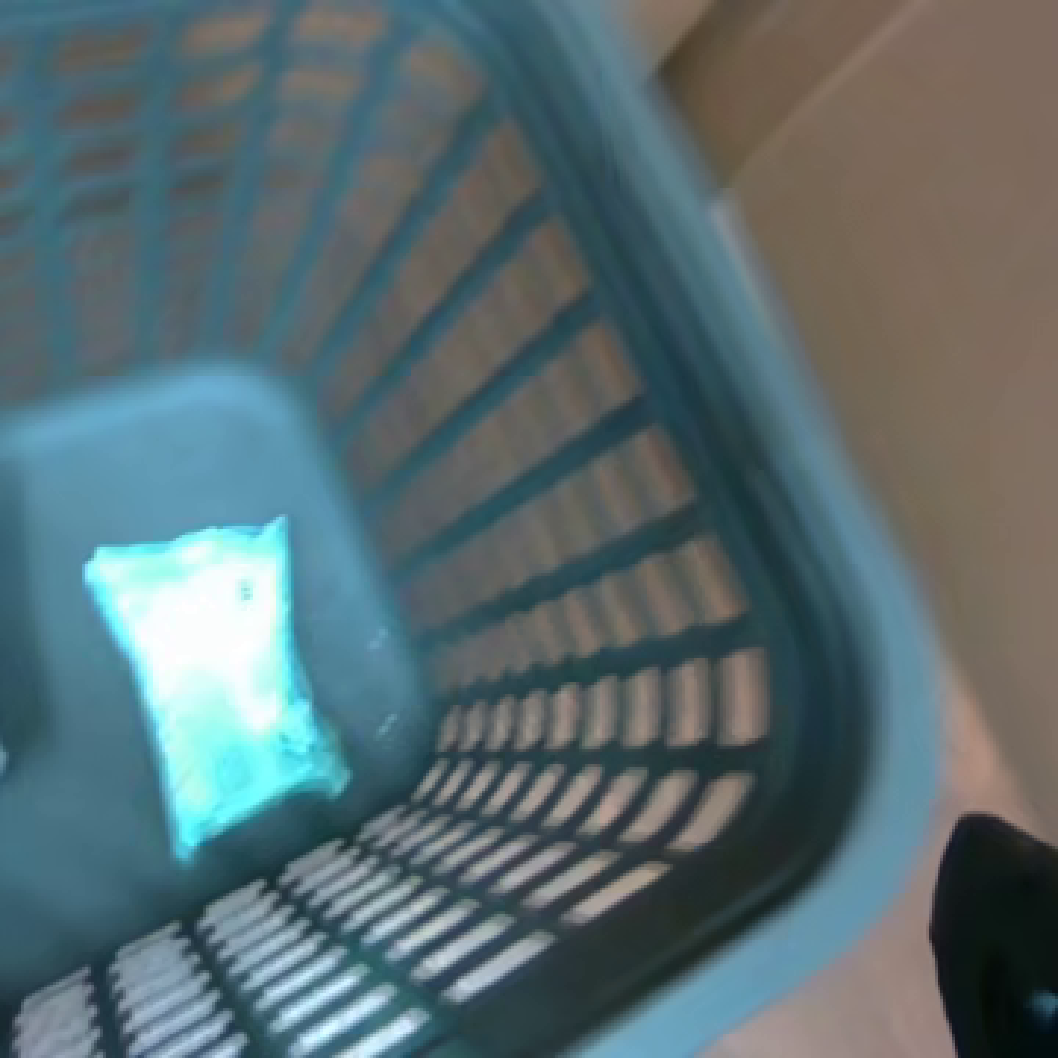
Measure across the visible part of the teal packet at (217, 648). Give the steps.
True size ≈ 12.4 cm
Edge pixels: (182, 540), (269, 805)
Size in pixels = √((269 − 182)² + (805 − 540)²) = 279 px
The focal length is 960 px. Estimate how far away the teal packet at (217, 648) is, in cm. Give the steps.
Distance from the camera = focal length × true size ÷ size in pixels = 960 × 12.4 ÷ 279 = 42.7 cm
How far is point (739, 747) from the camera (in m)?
0.266
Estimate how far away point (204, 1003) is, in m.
0.287
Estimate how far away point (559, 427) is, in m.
0.313
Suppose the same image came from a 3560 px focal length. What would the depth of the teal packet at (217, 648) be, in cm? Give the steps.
Distance from the camera = focal length × true size ÷ size in pixels = 3560 × 12.4 ÷ 279 = 158.2 cm
